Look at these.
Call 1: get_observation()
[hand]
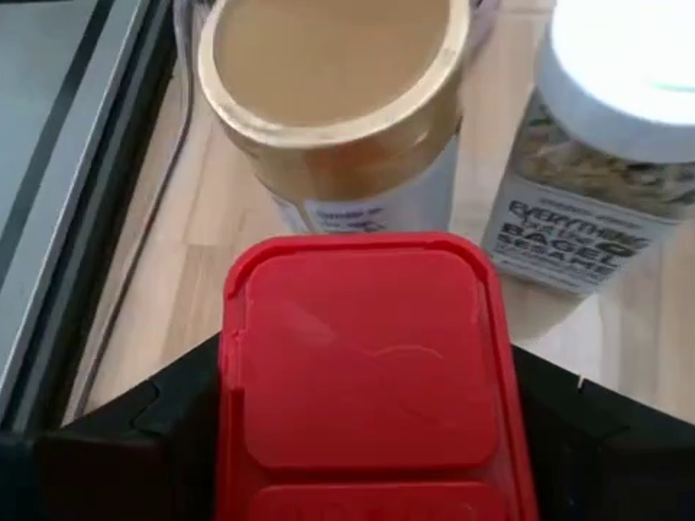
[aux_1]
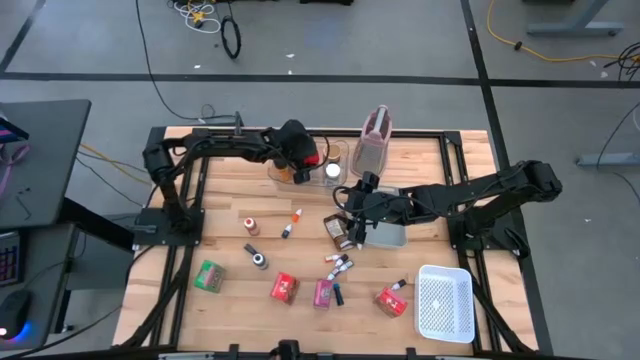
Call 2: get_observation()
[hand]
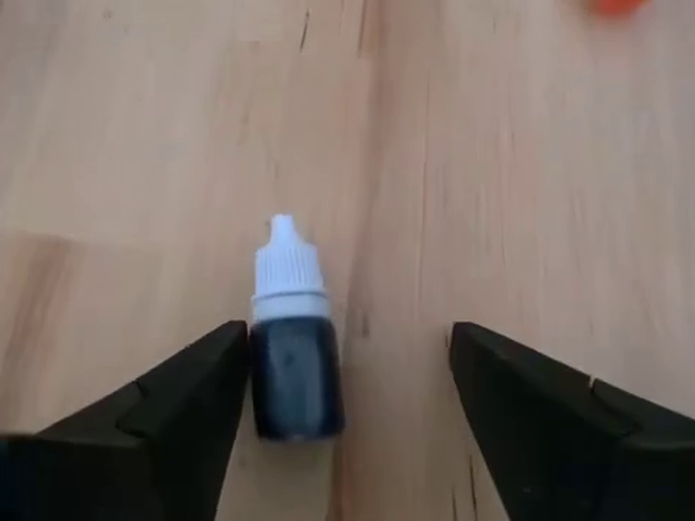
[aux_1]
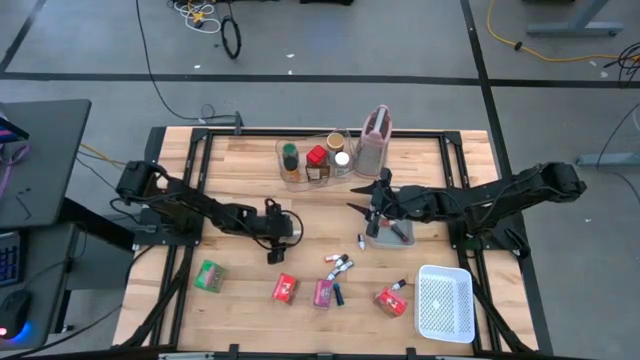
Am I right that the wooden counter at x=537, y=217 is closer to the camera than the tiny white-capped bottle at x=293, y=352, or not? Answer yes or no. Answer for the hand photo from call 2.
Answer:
no
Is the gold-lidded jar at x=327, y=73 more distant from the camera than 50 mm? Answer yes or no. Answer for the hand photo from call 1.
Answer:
yes
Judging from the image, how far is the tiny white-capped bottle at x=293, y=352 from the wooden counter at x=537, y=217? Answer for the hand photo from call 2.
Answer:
Best guess: 68 mm.
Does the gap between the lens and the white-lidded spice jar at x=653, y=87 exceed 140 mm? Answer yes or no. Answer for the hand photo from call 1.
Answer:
no
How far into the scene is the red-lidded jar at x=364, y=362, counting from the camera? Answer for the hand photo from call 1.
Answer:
It's 69 mm away.
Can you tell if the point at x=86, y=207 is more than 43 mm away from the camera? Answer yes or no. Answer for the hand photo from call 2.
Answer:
yes
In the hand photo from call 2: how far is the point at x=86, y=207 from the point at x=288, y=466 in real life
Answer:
Around 75 mm, point to point.
